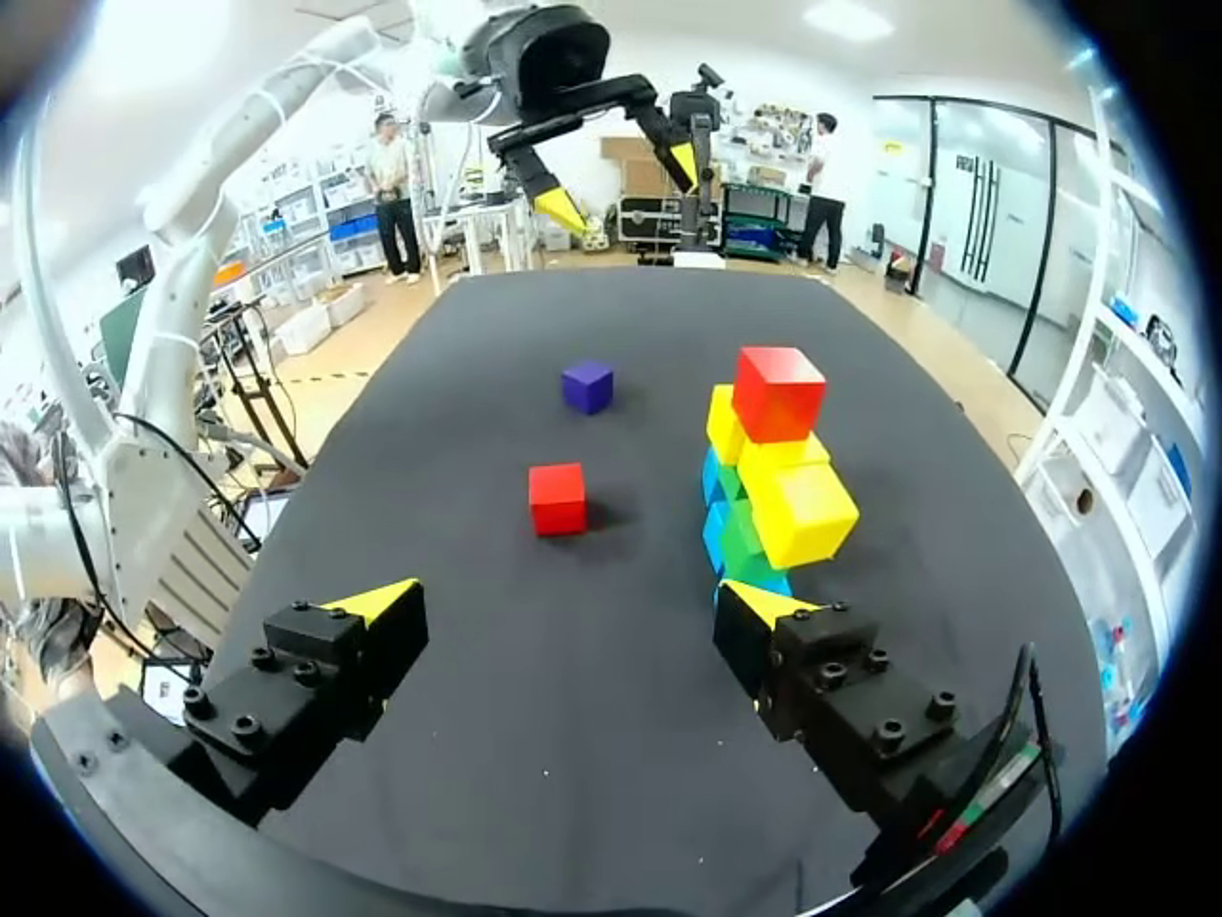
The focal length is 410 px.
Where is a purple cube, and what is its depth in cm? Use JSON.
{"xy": [587, 381], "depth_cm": 30.9}
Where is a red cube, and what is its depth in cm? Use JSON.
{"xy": [778, 386], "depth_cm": 14.1}
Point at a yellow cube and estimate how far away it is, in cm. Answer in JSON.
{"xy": [804, 507], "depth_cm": 13.1}
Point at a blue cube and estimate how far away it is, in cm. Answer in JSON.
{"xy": [711, 526], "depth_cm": 21.6}
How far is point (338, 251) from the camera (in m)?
3.551
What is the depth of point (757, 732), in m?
0.138
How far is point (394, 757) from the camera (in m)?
0.132
